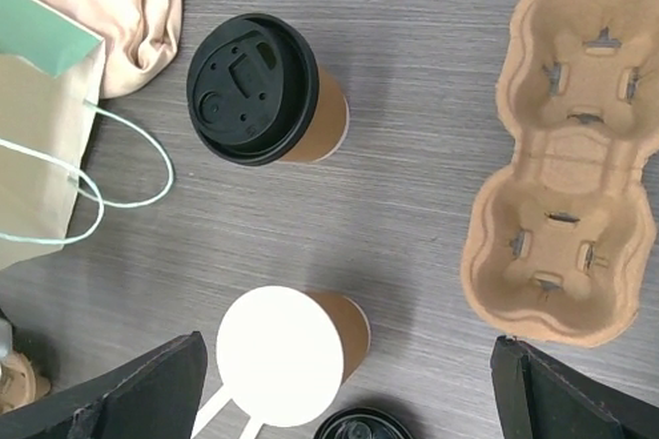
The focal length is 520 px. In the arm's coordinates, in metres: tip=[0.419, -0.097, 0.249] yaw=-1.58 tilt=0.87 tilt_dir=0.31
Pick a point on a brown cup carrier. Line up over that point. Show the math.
Brown cup carrier: at (610, 41)
Where the gripper would land: (468, 295)
Error right in the picture ≈ 0.086 m
Error up in the picture ≈ 0.163 m
Picture right, in the arm's axes = (cos(yaw), sin(yaw)) = (cos(-1.58), sin(-1.58)) = (-0.009, -1.000)
Picture up, in the arm's axes = (-sin(yaw), cos(yaw)) = (1.000, -0.009)
Move = error right × picture right + error up × picture up = 0.086 × (-0.009, -1.000) + 0.163 × (1.000, -0.009) = (0.162, -0.087) m
Target = tip + move = (0.419, -0.097) + (0.162, -0.087) = (0.581, -0.184) m
Distance to move = √(0.162² + (-0.087)²) = 0.184 m
Lined up to begin with (within 0.02 m)? 0.184 ≥ 0.02, so no
